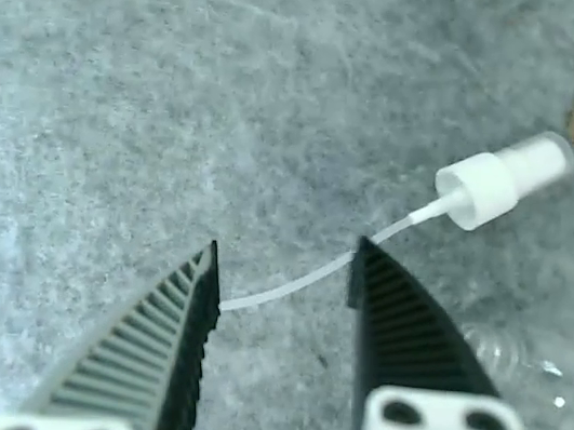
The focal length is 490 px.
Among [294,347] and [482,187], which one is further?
[294,347]

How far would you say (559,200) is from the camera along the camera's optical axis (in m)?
0.192

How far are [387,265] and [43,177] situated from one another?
13.2 cm

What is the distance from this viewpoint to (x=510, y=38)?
189 mm

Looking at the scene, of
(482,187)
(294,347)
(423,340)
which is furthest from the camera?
(294,347)

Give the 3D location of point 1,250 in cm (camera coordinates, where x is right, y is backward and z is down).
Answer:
(-10.8, -18.1, 1.3)

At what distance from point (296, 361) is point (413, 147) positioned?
9.3cm

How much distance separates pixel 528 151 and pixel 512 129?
0.021m

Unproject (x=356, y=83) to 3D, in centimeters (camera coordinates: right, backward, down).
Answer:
(2.6, -18.6, -5.0)

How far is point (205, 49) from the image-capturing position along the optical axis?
0.595 ft

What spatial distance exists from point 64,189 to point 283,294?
0.092 m

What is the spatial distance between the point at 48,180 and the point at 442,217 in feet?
0.493

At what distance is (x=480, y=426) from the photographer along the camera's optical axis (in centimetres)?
7.7

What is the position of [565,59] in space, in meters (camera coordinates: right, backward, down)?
(0.108, -0.191, -0.060)

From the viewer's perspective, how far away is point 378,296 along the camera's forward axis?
111 millimetres

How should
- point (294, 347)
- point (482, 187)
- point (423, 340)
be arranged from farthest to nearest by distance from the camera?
point (294, 347)
point (482, 187)
point (423, 340)

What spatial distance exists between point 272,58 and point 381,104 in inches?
1.76

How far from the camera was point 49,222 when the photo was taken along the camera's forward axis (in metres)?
0.182

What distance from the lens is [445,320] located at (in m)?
0.103

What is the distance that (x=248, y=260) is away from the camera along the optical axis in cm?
18.6

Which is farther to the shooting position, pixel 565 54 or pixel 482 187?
pixel 565 54

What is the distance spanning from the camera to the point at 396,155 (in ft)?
0.618
